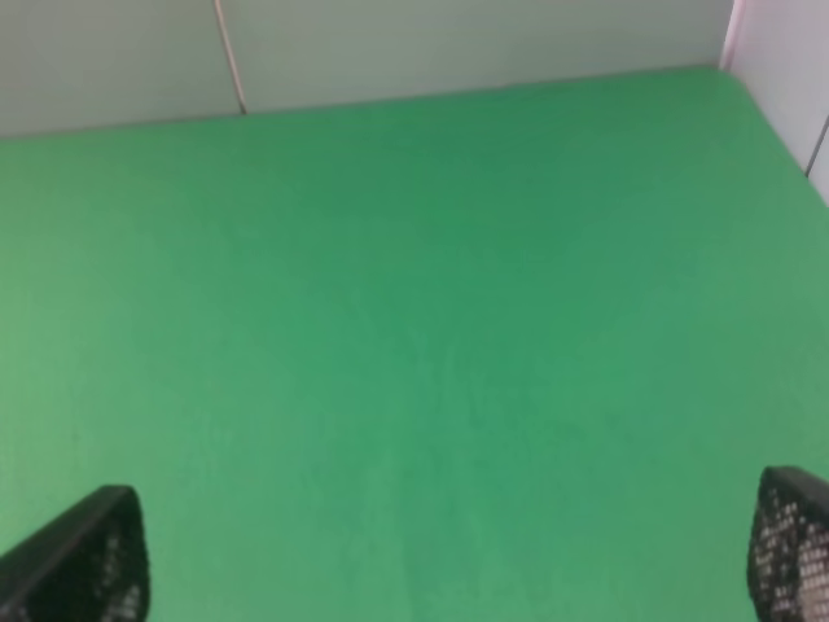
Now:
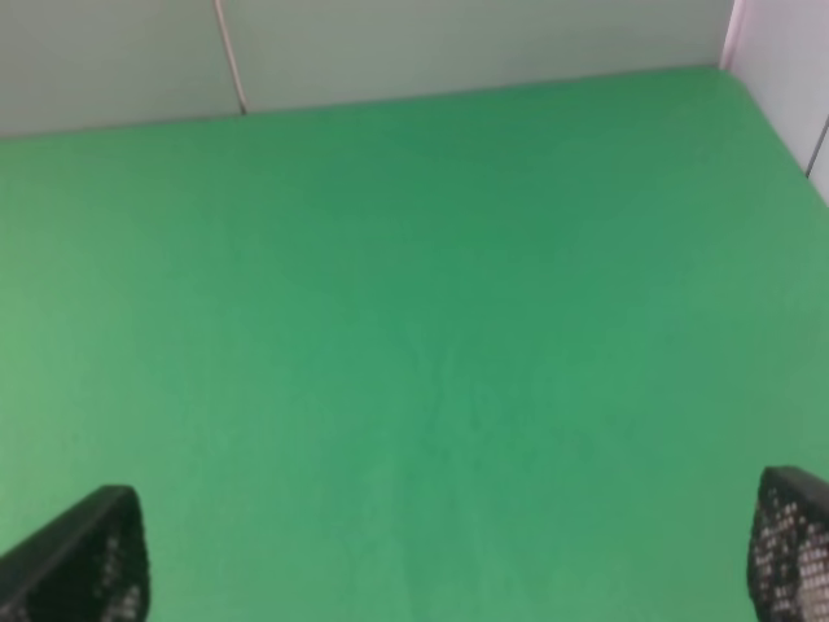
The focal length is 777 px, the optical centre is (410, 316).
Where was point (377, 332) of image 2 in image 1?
[377, 332]
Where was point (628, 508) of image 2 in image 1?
[628, 509]
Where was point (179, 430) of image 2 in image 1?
[178, 431]
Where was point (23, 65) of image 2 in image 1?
[22, 64]
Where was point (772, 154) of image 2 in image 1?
[772, 154]
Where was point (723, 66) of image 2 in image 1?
[723, 66]
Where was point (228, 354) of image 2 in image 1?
[227, 354]
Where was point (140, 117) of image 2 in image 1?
[139, 116]
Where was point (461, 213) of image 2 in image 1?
[461, 212]
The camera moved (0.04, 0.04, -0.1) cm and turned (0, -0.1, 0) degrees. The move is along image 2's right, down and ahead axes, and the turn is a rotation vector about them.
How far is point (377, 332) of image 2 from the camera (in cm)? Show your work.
Match in image 1: (377, 332)
Lens distortion: small
Without the rotation = (377, 332) rotated by (0, 0.1, 0) degrees = (378, 332)
Shift in x = 378 - 377 = 1 px, too small to triangulate
Depth by eye ~ 48.3 cm
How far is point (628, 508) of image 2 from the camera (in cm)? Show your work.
Match in image 1: (628, 509)
Lens distortion: small
Without the rotation = (628, 509) rotated by (0, 0.1, 0) degrees = (629, 509)
Shift in x = 629 - 628 = 1 px, too small to triangulate
Depth by eye ~ 38.8 cm
